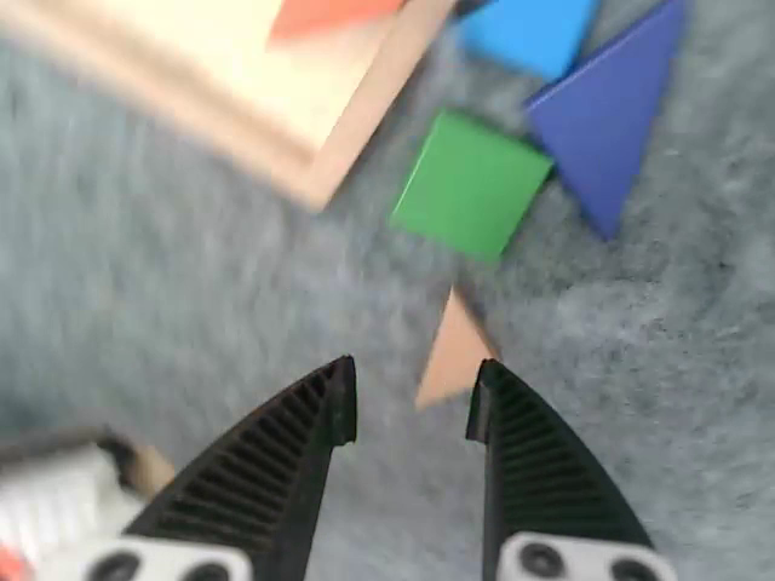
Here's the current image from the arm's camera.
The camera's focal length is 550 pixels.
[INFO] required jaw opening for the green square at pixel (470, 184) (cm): 3.4
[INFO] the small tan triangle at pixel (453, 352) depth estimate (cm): 17.9
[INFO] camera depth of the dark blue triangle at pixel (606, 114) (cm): 14.5
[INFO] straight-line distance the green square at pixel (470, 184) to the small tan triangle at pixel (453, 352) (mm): 56
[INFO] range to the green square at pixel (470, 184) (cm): 15.4
